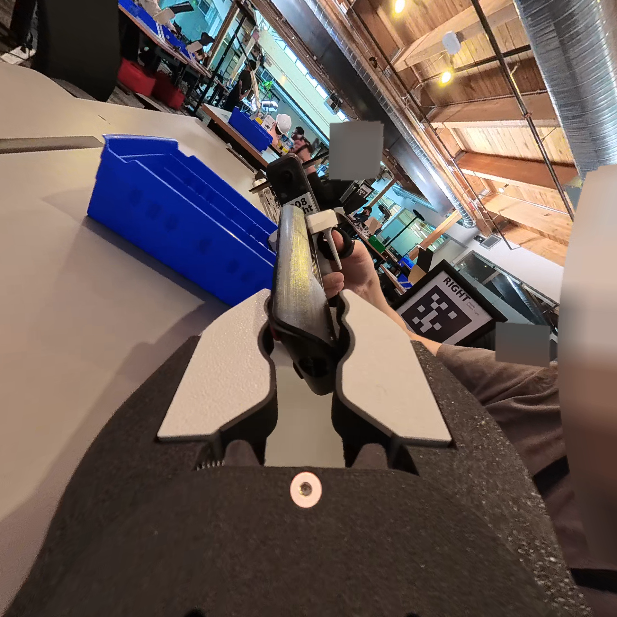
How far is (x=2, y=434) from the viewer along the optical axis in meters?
0.15

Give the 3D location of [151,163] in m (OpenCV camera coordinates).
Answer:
(-0.250, -0.231, 0.412)

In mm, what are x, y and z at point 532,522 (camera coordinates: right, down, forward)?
(42, 41, 49)

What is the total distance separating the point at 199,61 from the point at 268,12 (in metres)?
1.68

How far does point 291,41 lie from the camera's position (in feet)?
16.28

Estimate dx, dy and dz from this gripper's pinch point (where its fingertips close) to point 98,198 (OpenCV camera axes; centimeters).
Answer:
(-25.3, -12.5, 16.8)

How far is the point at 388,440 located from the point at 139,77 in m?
4.82

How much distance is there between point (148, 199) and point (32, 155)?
0.576ft

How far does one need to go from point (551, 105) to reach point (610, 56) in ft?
5.03

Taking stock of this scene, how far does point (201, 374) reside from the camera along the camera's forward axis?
0.08 m

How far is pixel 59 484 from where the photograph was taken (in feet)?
0.52

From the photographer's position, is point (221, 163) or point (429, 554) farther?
point (221, 163)

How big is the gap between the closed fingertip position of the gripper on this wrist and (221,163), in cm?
124.3

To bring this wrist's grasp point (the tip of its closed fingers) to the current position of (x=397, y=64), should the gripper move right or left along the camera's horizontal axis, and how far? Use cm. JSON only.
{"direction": "right", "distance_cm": 155.8}

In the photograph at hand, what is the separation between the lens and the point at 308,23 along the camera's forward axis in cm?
455.7

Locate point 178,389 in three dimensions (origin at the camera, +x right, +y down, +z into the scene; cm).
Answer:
(-3.7, 2.3, 7.3)

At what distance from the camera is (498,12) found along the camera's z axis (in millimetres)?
2472

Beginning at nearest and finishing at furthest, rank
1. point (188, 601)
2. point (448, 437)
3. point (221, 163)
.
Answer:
1. point (188, 601)
2. point (448, 437)
3. point (221, 163)

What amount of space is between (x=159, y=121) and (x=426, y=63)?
563.1 cm

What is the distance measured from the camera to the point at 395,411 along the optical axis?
6.9cm

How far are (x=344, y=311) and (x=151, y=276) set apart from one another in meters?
0.31

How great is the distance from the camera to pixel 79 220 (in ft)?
1.02

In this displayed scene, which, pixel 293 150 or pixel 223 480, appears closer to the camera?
pixel 223 480

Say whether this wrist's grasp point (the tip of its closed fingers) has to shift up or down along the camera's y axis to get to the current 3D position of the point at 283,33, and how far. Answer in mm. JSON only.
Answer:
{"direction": "up", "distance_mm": 5185}

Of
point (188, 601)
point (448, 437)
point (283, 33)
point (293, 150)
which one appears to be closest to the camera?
point (188, 601)

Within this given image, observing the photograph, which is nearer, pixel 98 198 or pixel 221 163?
pixel 98 198

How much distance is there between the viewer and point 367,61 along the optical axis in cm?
470.1
